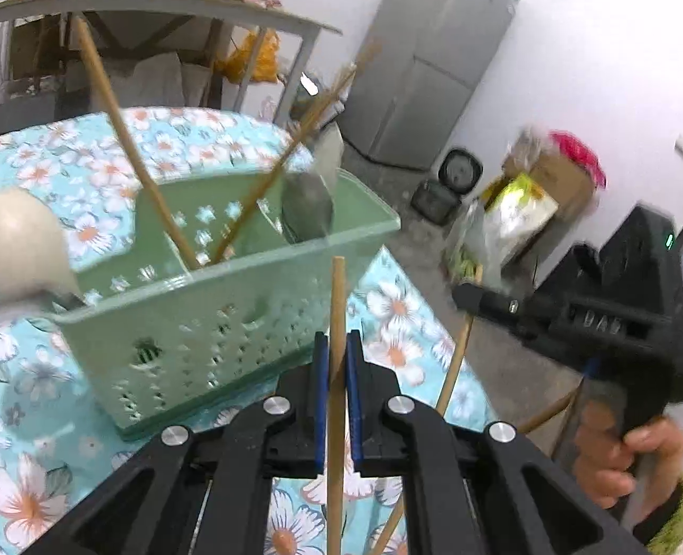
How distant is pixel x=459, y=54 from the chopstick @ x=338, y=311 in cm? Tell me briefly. The chopstick @ x=338, y=311 and pixel x=459, y=54 are 214.5 centimeters apart.
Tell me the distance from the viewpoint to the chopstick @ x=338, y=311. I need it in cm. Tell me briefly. The depth of the chopstick @ x=338, y=311 is 11.7 centimeters.
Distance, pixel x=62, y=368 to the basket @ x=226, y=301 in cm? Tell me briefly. Straight-line distance, pixel x=62, y=368 to the basket @ x=226, y=301: 16.4 centimeters.
